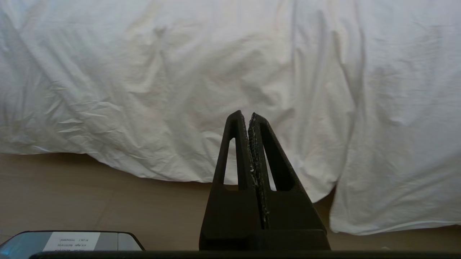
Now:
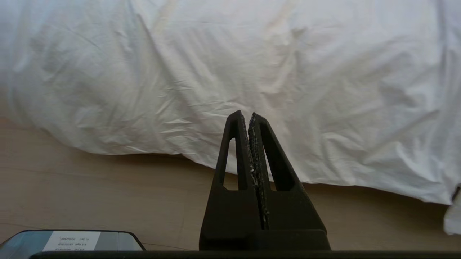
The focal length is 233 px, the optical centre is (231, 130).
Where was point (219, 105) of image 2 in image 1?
[94, 105]
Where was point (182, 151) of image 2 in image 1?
[85, 150]
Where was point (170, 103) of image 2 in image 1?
[60, 103]
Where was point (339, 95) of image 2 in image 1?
[204, 94]
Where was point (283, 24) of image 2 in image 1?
[146, 24]
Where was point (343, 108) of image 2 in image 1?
[211, 106]
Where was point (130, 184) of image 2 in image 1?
[56, 184]
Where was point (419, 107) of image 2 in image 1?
[276, 106]
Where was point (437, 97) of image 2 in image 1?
[291, 95]
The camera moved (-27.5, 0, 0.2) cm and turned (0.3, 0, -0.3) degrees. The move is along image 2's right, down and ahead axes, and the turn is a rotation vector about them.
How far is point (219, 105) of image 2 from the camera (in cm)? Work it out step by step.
In image 1: (94, 105)
Lens distortion: small
With the camera's turn undone = (94, 105) rotated by (-0.3, 0, 0.3) degrees = (94, 106)
Disparity in x = 94 - 219 = -125 px
Pixels from centre = 94 - 231 = -137 px
Depth = (focal length · move right - pixels from centre · move ahead) / disparity = (233 · (-27.5) - (-137) · 0.2) / (-125) = (-6407.5 - (-27.4)) / (-125) = -6380.1 / (-125) = 51.0 cm
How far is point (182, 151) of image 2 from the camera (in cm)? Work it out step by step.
In image 1: (85, 150)
Lens distortion: small
With the camera's turn undone = (85, 150) rotated by (-0.3, 0, 0.3) degrees = (85, 150)
Disparity in x = 85 - 182 = -97 px
Pixels from centre = 85 - 231 = -146 px
Depth = (focal length · move right - pixels from centre · move ahead) / disparity = (233 · (-27.5) - (-146) · 0.2) / (-97) = (-6407.5 - (-29.2)) / (-97) = -6378.3 / (-97) = 65.8 cm
